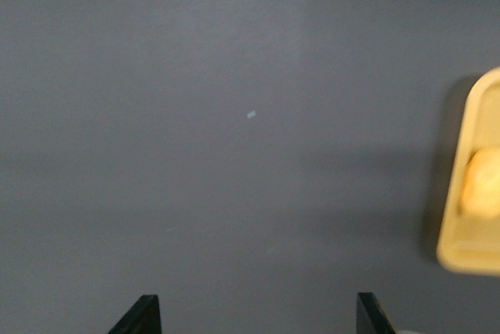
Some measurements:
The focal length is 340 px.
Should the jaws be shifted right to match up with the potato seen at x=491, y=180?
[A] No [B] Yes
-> B
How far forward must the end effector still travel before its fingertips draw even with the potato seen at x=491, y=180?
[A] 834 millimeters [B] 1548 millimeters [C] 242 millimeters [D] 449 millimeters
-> C
